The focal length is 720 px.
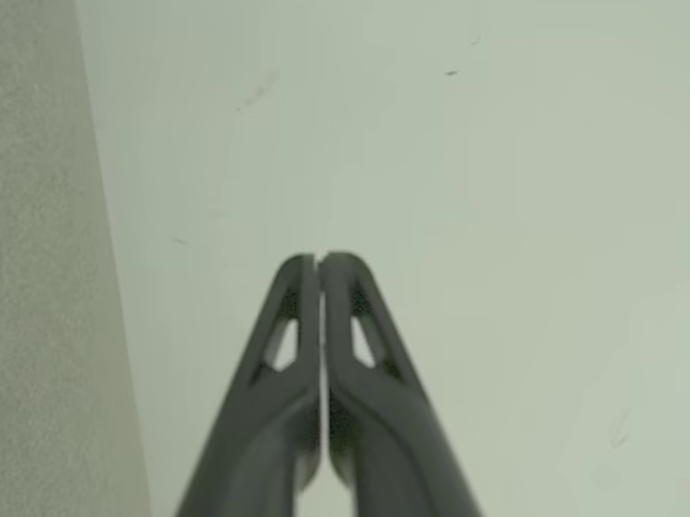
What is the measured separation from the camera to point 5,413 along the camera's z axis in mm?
274

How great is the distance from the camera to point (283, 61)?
0.553 meters

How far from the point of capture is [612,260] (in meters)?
0.612

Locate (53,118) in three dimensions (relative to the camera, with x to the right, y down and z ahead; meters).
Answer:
(-0.130, -0.061, 0.304)

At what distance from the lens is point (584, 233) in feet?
1.974

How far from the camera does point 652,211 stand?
58.5 cm

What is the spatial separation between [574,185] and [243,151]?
26.8 cm

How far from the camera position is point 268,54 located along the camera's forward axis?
0.551m

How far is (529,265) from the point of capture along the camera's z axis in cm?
62.3

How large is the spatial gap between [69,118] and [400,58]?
0.292 metres

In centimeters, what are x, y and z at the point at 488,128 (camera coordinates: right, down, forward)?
(11.1, -10.3, 56.7)

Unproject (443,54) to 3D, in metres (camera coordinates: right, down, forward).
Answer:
(0.073, -0.156, 0.542)

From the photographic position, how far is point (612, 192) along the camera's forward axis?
0.581 meters

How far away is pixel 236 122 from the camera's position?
566 millimetres

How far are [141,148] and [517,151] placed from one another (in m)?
0.304
